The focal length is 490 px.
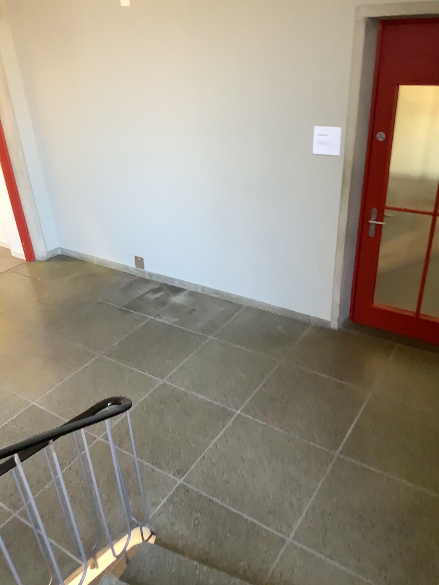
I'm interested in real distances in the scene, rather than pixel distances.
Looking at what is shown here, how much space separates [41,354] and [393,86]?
11.3ft

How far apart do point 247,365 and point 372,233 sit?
4.86 feet

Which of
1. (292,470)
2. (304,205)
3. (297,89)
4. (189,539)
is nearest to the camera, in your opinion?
(189,539)

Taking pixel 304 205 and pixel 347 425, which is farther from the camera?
pixel 304 205

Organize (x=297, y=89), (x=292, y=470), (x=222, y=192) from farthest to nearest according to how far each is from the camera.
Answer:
(x=222, y=192)
(x=297, y=89)
(x=292, y=470)

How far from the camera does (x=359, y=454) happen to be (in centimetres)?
303

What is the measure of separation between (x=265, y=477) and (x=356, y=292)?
1.90m

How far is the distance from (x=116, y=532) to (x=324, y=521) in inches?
43.8

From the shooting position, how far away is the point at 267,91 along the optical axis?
370 cm

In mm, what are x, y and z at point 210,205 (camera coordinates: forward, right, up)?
(4488, -76, 744)

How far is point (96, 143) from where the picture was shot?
16.3ft

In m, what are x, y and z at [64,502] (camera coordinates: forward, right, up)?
(1.91, -0.61, -0.85)

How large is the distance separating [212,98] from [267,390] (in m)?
2.39

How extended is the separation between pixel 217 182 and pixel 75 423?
9.41ft

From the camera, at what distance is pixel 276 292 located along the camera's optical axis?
14.7ft

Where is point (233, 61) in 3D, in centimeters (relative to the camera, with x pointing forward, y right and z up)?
(376, 11, 174)

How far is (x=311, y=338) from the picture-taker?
418 centimetres

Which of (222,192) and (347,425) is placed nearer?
(347,425)

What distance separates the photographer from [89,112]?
486 centimetres

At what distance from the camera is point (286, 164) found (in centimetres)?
388

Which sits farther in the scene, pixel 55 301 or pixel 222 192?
pixel 55 301

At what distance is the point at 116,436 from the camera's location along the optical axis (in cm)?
317

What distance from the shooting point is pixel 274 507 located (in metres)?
2.73
